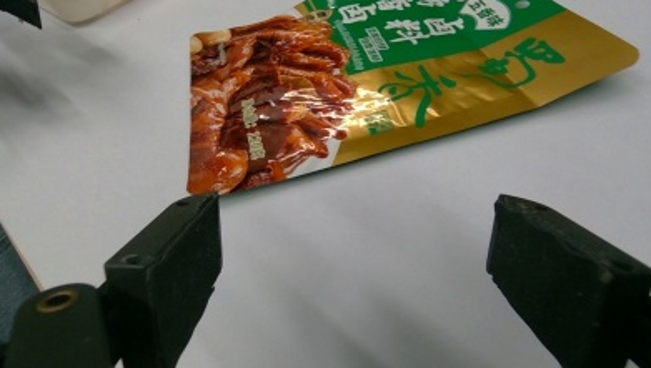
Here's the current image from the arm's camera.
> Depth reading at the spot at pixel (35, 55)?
The spot at pixel (35, 55) sits 32.1 cm from the camera.
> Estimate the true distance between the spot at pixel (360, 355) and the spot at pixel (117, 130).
Taking depth into account, the spot at pixel (360, 355) and the spot at pixel (117, 130) are 20.6 cm apart.
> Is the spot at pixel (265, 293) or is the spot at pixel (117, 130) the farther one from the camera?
Between the spot at pixel (117, 130) and the spot at pixel (265, 293), the one that lies farther from the camera is the spot at pixel (117, 130).
